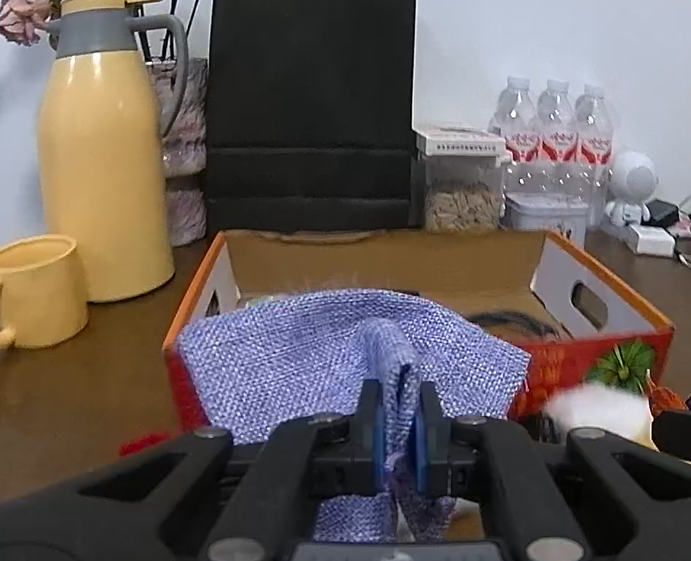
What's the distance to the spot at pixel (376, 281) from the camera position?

53.2 cm from the camera.

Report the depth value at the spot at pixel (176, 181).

It's 65.6 cm away.

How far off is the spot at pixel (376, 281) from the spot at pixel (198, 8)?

I'd say 46.7 cm.

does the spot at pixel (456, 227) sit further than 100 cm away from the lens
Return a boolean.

False

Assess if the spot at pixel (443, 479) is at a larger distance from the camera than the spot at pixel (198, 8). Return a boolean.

False

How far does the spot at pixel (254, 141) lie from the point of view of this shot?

Maybe 64.4 cm.

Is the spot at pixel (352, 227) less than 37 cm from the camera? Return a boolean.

False

